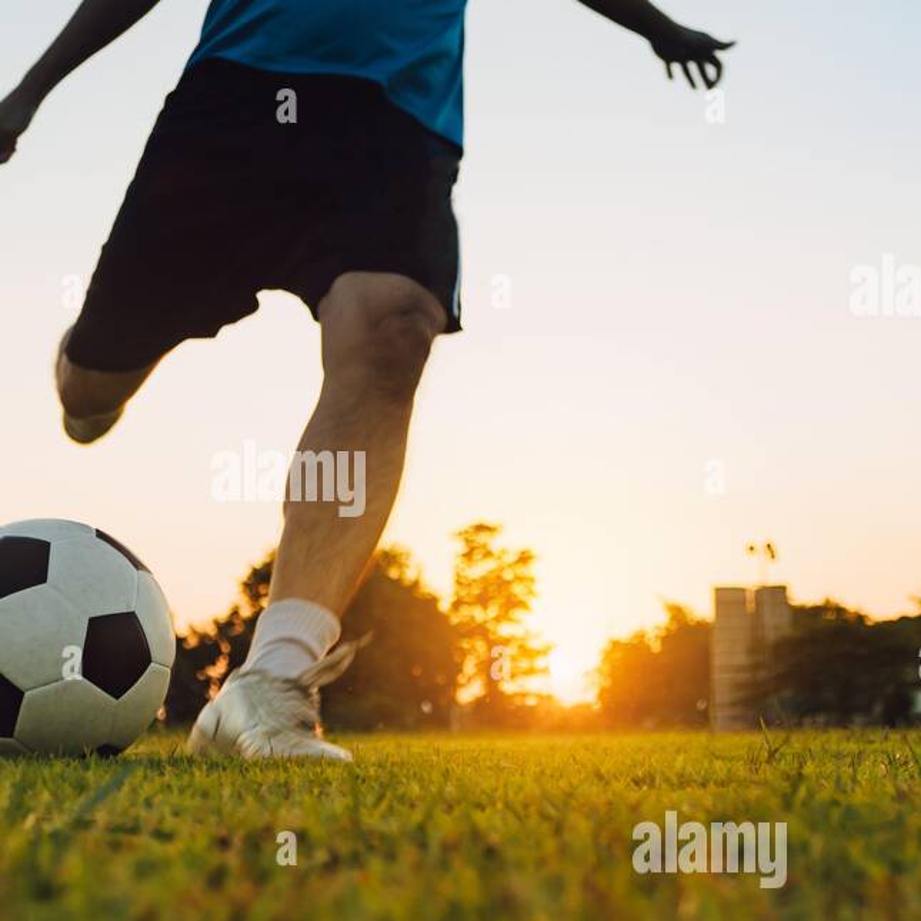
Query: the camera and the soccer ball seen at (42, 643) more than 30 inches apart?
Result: yes
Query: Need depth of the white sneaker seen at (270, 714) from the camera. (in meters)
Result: 1.333 meters
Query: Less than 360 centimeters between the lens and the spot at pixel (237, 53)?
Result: yes
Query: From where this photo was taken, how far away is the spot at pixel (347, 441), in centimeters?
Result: 136.5 centimeters
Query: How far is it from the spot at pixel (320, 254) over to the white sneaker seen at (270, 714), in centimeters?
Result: 40.3 centimeters
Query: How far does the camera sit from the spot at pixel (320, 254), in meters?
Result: 1.412 meters
